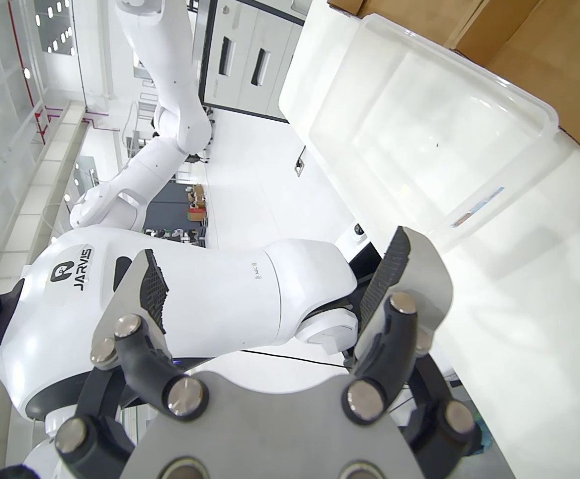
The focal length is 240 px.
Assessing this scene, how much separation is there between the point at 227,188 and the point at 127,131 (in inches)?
126.29

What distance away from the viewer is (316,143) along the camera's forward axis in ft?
1.482

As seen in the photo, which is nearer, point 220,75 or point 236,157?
point 220,75

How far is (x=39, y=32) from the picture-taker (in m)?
3.502

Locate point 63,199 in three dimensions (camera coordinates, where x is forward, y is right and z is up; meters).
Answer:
(4.199, -4.393, 0.775)

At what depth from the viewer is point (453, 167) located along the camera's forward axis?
0.320 meters

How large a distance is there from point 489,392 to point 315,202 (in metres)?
1.540

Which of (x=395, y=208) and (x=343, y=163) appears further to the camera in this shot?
(x=343, y=163)

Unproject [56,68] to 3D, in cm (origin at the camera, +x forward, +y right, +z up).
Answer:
(397.6, -453.3, 333.9)

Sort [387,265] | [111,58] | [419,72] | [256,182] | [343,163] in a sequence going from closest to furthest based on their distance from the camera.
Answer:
[387,265] < [419,72] < [343,163] < [256,182] < [111,58]

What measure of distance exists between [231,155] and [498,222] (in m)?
3.743

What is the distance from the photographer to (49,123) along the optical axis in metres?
4.217

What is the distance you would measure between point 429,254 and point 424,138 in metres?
0.339

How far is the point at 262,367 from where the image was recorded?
221.1cm

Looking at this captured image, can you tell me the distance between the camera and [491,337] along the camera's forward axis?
11.27 inches

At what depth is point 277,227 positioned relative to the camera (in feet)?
7.640

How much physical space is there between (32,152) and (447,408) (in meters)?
6.371

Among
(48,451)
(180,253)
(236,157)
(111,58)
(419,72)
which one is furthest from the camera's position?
(111,58)

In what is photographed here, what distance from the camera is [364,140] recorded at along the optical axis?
0.456m

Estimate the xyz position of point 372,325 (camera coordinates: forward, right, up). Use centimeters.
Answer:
(8.4, 2.8, -3.0)

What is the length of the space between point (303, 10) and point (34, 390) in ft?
3.700

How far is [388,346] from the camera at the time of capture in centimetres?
7.0

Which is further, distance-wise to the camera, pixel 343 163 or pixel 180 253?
pixel 343 163
